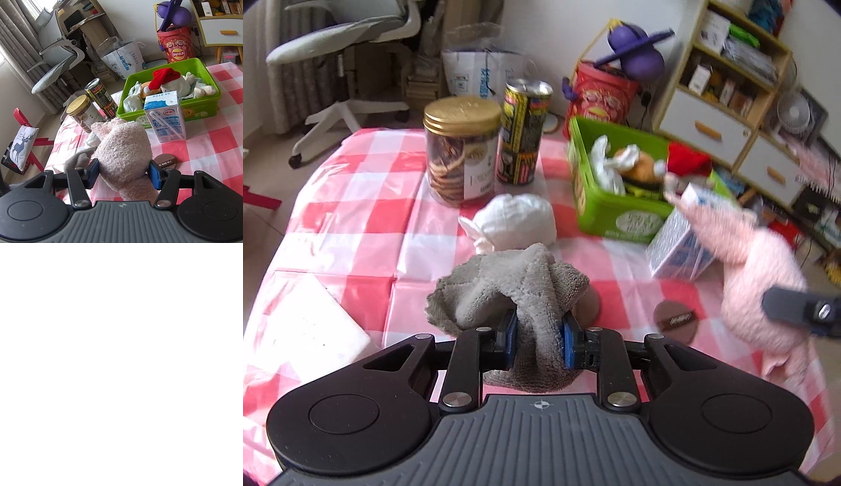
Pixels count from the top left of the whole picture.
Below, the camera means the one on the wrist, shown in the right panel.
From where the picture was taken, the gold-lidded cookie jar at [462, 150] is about 25.4 centimetres away.
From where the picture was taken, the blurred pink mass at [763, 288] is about 11.5 centimetres away.
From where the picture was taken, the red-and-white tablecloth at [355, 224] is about 26.3 centimetres away.
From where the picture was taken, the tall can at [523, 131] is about 29.3 centimetres away.
